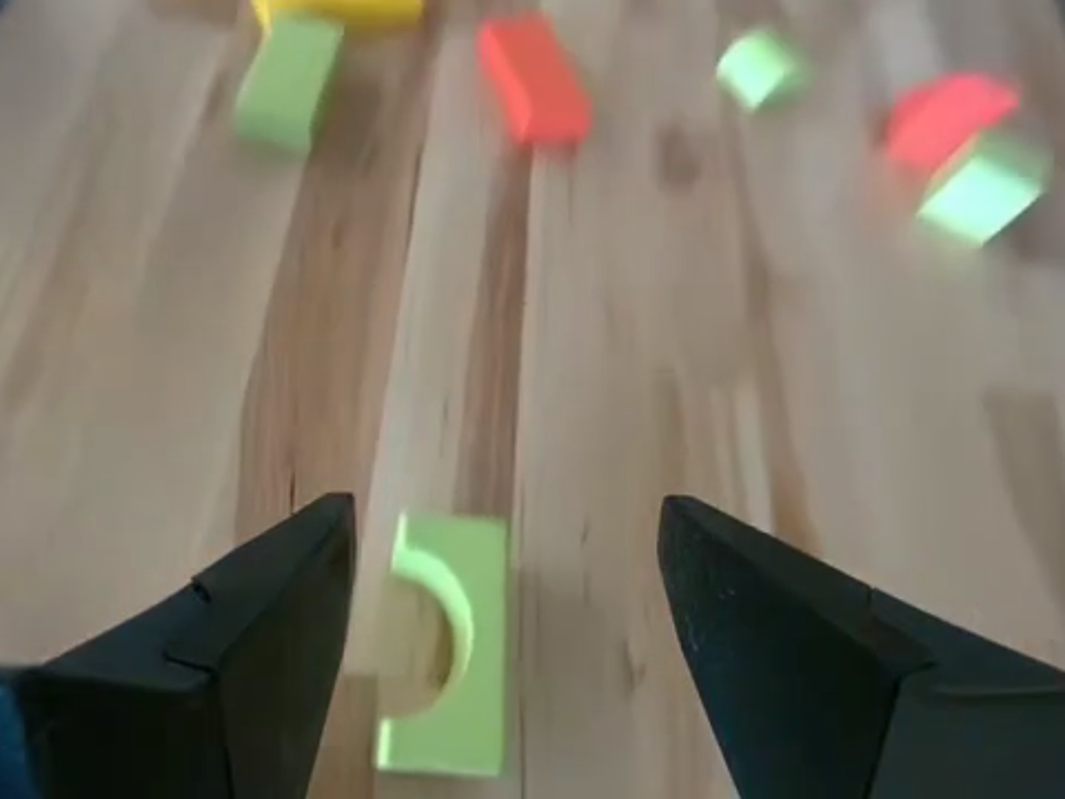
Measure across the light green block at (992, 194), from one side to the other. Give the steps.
Real span ≈ 3.4 cm
Opposite edges: (957, 159), (1015, 217)
Span in pixels = √((1015 - 957)² + (217 - 159)²) = 82 px
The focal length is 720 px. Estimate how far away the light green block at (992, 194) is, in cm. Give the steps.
Depth = focal length × real span / span in pixels = 720 × 3.4 / 82 = 29.9 cm
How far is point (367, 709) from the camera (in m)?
0.189
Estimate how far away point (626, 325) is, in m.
0.261
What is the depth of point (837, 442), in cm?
25.3
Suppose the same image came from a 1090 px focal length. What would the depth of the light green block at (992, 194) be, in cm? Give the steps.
Depth = focal length × real span / span in pixels = 1090 × 3.4 / 82 = 45.2 cm
